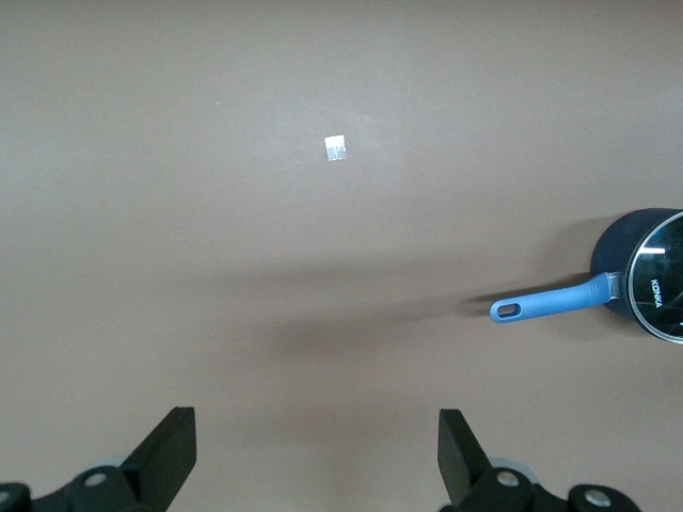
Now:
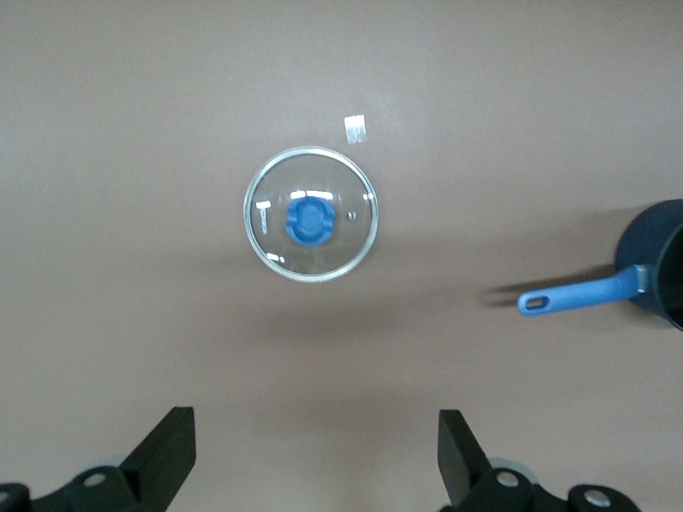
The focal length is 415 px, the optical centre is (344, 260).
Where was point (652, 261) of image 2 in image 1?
[622, 269]
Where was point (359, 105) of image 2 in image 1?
[338, 125]
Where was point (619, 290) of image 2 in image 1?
[590, 297]
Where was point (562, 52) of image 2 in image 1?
[530, 72]
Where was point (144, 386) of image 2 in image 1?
[142, 394]
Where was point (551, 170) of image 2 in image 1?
[524, 182]
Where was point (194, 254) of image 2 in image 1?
[187, 268]
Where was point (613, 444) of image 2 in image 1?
[597, 448]
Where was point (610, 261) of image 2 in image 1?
[586, 269]
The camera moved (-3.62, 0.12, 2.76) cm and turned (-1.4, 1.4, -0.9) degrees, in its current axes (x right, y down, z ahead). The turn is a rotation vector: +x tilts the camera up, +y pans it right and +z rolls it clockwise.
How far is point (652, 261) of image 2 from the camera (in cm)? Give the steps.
Same point in image 1: (622, 269)
Lens distortion: small
With the camera's turn undone = (622, 269) rotated by (1.4, -1.4, 0.9) degrees = (607, 263)
Parallax in x = 607 - 652 = -45 px
Pixels from centre = 607 - 344 = 263 px
Depth = (focal length * move right - pixels from centre * move ahead) / parallax = (415 * (-3.62) - 263 * 2.76) / (-45) = (-1502.3 - 725.88) / (-45) = -2228.18 / (-45) = 49.5 cm
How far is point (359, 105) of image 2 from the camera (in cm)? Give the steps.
Same point in image 1: (338, 125)
Lens distortion: small
With the camera's turn undone = (338, 125) rotated by (1.4, -1.4, 0.9) degrees = (330, 113)
Parallax in x = 330 - 359 = -29 px
Pixels from centre = 330 - 344 = -14 px
Depth = (focal length * move right - pixels from centre * move ahead) / parallax = (415 * (-3.62) - (-14) * 2.76) / (-29) = (-1502.3 - (-38.64)) / (-29) = -1463.66 / (-29) = 50.5 cm
